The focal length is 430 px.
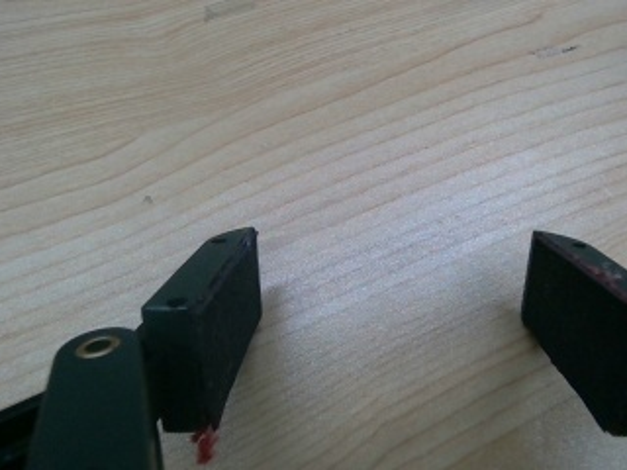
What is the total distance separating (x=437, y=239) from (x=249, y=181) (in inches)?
2.28

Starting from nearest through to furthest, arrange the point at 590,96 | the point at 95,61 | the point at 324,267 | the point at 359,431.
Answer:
the point at 359,431 → the point at 324,267 → the point at 590,96 → the point at 95,61

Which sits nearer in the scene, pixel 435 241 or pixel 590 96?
pixel 435 241

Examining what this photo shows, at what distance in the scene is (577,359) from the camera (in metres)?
0.07

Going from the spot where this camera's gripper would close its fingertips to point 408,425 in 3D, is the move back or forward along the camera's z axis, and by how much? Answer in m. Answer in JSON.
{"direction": "back", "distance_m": 0.019}

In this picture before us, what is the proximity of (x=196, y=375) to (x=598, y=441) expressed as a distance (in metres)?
0.09

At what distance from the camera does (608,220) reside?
114mm

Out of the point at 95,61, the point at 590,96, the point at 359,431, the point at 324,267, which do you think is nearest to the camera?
the point at 359,431

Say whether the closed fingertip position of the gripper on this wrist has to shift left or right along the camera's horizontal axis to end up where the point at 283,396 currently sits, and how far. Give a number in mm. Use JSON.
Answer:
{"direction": "left", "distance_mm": 27}

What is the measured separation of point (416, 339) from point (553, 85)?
106 mm

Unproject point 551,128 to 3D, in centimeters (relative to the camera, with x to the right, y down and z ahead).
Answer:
(7.8, -3.5, 13.2)

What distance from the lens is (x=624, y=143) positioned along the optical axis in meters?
0.13

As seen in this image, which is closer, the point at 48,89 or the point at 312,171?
the point at 312,171

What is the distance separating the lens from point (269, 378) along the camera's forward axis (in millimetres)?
101

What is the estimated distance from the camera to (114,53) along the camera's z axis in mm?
162

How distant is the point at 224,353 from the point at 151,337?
13 millimetres

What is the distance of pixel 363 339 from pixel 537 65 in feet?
0.39

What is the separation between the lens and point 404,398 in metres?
0.10

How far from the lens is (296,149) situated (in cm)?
13.4

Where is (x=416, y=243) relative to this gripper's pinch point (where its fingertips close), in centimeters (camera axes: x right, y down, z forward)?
(0.8, -0.5, 0.3)

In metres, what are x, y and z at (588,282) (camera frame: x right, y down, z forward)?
(0.048, 0.008, 0.070)

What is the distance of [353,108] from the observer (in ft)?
0.47

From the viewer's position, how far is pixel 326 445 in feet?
0.30

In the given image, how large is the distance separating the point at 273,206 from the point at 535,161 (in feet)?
0.27

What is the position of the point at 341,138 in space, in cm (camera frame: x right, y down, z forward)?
(0.9, -3.1, 13.6)

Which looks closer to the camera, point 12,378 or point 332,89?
point 12,378

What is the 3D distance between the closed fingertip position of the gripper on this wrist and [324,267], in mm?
17
